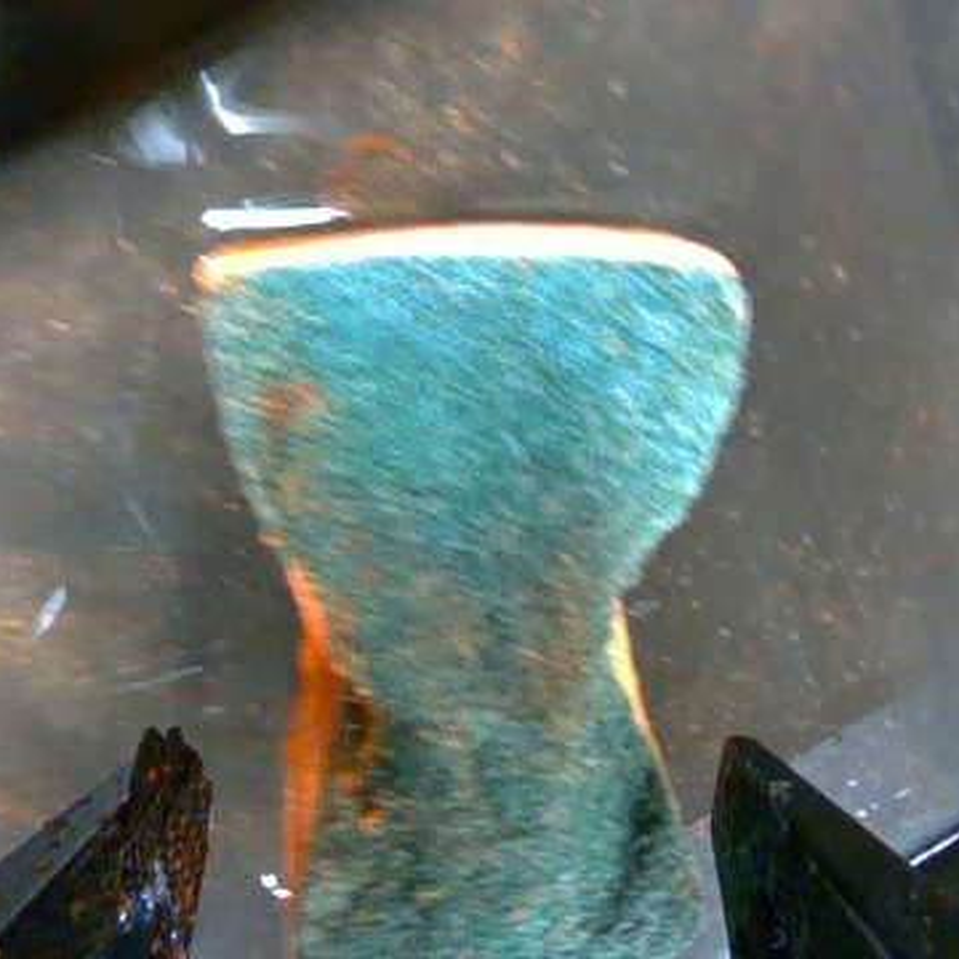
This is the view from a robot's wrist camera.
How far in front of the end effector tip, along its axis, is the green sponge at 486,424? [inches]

To be level with the green sponge at 486,424, the gripper must still advance 0.8 inches.

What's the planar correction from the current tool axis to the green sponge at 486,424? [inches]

The sideways and vertical offset from the gripper's axis to the green sponge at 486,424 is 0.2 inches to the right and 1.4 inches up.

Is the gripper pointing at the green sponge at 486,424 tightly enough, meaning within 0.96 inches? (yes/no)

no

